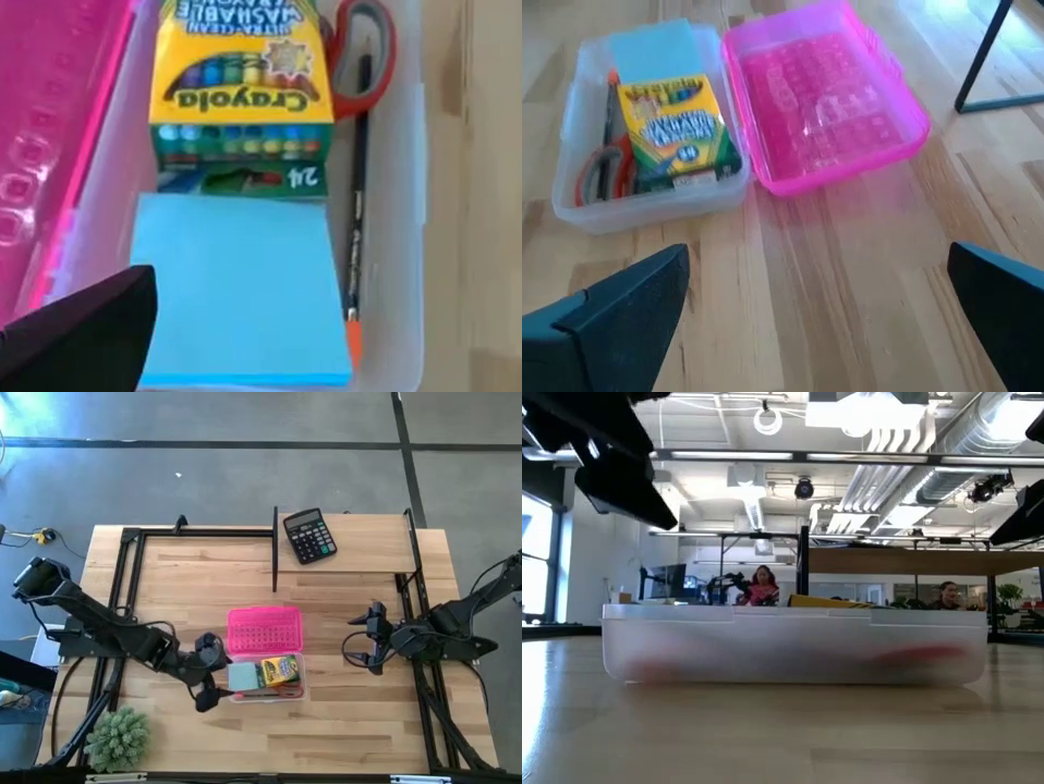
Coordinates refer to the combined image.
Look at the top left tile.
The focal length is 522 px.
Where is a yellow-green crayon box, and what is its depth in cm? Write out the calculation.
Location: (241, 71)
Edges: (154, 72), (330, 83)
Size in pixels = sqrt((330 - 154)**2 + (83 - 72)**2) = 176 px
True size ~ 7.0 cm
Depth = focal length * true size / size in pixels = 522 * 7.0 / 176 = 20.8 cm
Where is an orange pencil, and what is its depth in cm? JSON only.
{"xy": [354, 238], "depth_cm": 23.8}
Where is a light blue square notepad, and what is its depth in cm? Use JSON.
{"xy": [233, 288], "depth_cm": 18.6}
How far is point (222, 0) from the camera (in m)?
0.224
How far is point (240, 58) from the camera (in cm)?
21.0
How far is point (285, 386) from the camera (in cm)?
17.2
